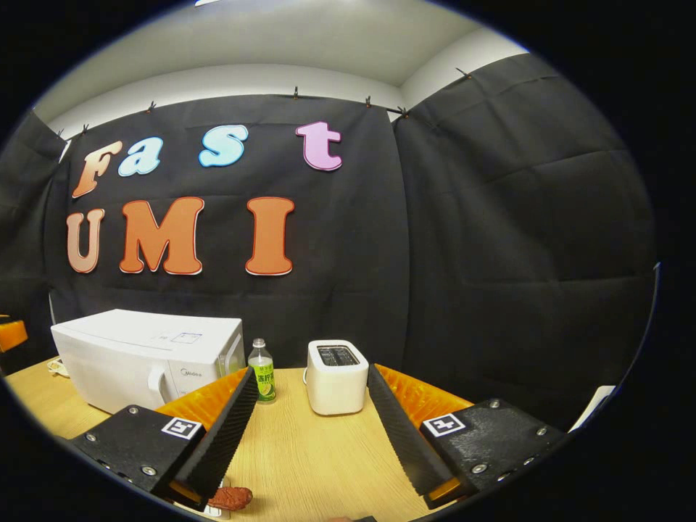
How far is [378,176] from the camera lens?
36.61 inches

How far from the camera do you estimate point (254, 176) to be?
76.0cm

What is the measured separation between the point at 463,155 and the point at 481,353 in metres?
0.791

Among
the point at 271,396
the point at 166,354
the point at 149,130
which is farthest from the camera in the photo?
the point at 149,130

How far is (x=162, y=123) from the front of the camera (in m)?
0.610

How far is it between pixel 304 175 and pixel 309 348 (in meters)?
0.699

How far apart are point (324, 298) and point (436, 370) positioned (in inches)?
21.26

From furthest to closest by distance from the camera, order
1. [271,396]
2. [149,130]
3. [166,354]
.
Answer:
[149,130] → [271,396] → [166,354]

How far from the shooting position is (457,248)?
0.769 metres

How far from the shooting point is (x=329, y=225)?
86.1 cm

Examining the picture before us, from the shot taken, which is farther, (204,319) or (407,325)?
(407,325)

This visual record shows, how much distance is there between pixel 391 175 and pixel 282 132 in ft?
1.666

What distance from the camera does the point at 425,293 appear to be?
0.870 meters

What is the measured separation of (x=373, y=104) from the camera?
114.1 centimetres

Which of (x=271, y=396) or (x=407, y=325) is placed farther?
(x=407, y=325)

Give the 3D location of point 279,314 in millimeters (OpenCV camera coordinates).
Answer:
(-237, 214, 770)

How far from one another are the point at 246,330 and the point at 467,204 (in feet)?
3.057

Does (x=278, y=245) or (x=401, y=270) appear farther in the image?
(x=401, y=270)

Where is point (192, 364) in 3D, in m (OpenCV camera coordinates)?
(-0.220, 0.173, 0.251)

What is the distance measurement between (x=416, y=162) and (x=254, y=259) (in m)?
0.840

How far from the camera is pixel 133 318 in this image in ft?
1.245

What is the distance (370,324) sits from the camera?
2.866 ft

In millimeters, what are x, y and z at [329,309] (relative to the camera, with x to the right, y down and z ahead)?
(-65, 205, 840)
